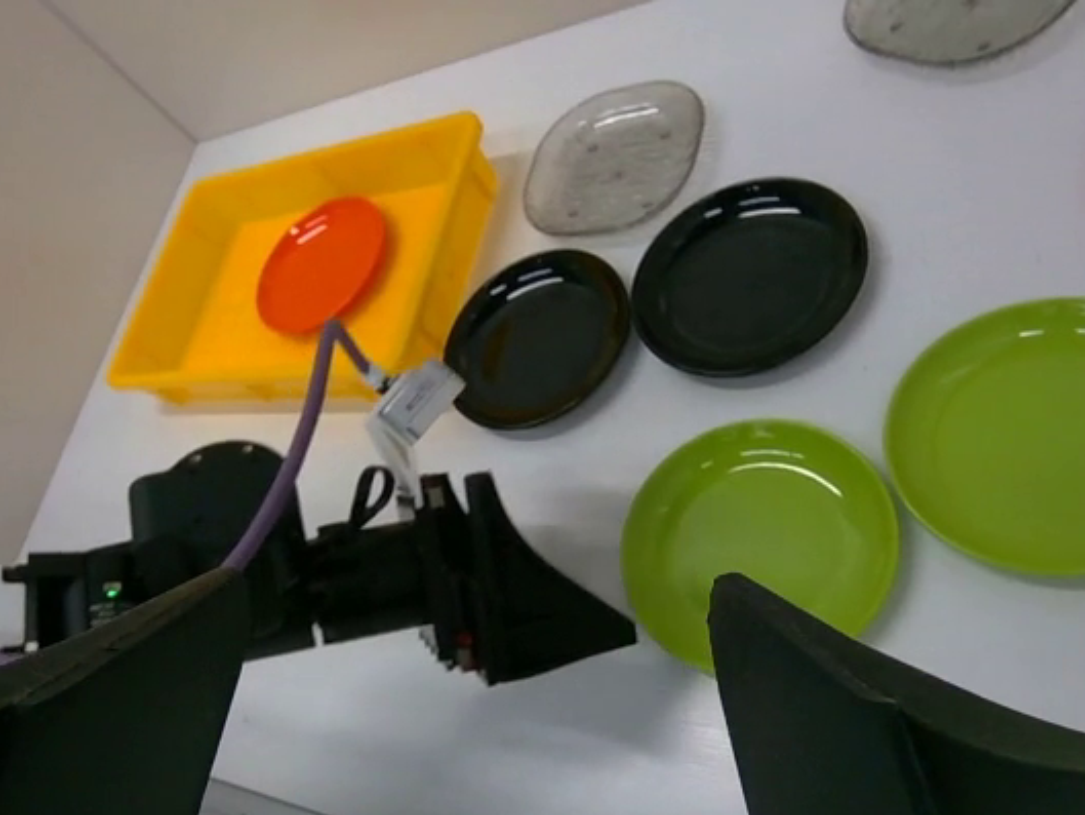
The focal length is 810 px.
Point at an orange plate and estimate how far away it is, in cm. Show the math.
Location: (327, 257)
Edge pixels: (265, 322), (378, 209)
Apparent size = sqrt((378 - 265)**2 + (322 - 209)**2) = 160 px
Real size ~ 14.9 cm
Distance from the camera = focal length * real size / apparent size = 810 * 14.9 / 160 = 75.4 cm
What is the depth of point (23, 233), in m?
0.840
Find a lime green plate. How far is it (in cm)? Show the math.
Location: (772, 501)
Edge pixels: (624, 572), (890, 504)
Apparent size = sqrt((890 - 624)**2 + (572 - 504)**2) = 275 px
Real size ~ 15.0 cm
Distance from the camera = focal length * real size / apparent size = 810 * 15.0 / 275 = 44.2 cm
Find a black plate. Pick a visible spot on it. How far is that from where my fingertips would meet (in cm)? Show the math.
Where the fingertips would meet: pixel (474, 590), depth ~ 14.9 cm
Black plate: pixel (755, 272), depth ~ 52.6 cm
Forward = object depth - fingertip depth = 52.6 - 14.9 = 37.7 cm
Right of the fingertips ~ 16.9 cm
Down from the fingertips ~ -16.0 cm
Distance = sqrt(forward**2 + right**2 + down**2) = sqrt(37.7**2 + 16.9**2 + (-16.0)**2) = 44.3 cm
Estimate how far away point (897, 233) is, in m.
0.491
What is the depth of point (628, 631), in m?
0.409
